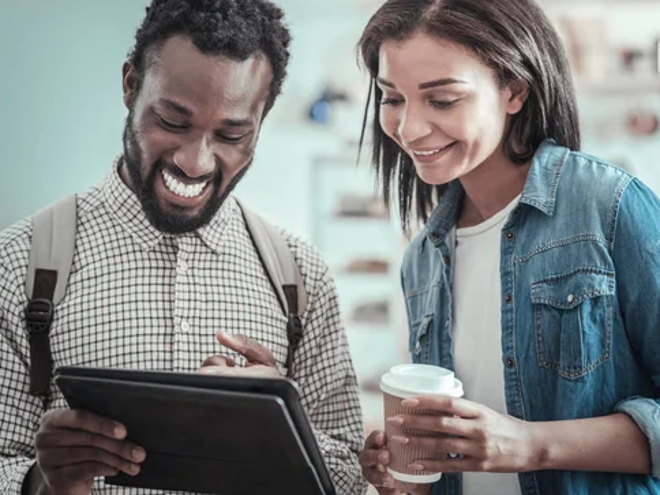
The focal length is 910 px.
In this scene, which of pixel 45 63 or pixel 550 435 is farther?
pixel 45 63

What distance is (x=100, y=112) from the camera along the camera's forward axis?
4.97 metres

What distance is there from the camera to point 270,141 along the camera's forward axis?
585 centimetres

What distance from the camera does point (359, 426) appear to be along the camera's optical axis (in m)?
1.67

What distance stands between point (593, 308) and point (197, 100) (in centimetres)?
71

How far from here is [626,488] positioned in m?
1.43

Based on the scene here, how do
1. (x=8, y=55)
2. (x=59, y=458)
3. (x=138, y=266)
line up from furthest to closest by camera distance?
(x=8, y=55)
(x=138, y=266)
(x=59, y=458)

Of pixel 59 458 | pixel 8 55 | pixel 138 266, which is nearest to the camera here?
pixel 59 458

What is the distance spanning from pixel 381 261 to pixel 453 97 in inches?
153

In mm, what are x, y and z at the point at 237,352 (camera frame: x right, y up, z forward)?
(-146, -167, 1441)

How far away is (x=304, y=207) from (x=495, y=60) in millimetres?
4405

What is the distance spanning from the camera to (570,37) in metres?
4.98

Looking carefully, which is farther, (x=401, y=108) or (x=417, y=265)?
(x=417, y=265)

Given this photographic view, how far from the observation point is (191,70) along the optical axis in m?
1.48

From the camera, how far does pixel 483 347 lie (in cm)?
156

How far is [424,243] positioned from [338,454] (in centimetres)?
44

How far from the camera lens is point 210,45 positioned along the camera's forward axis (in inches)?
58.6

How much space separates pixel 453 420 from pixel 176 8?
32.3 inches

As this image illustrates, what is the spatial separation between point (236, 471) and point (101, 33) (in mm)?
4082

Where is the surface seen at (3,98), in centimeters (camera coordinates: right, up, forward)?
(-163, 74, 454)

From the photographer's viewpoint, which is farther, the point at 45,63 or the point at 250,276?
the point at 45,63

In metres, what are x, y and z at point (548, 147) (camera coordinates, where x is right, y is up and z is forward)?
(0.37, 0.17, 1.54)

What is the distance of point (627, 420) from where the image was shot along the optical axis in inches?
53.5
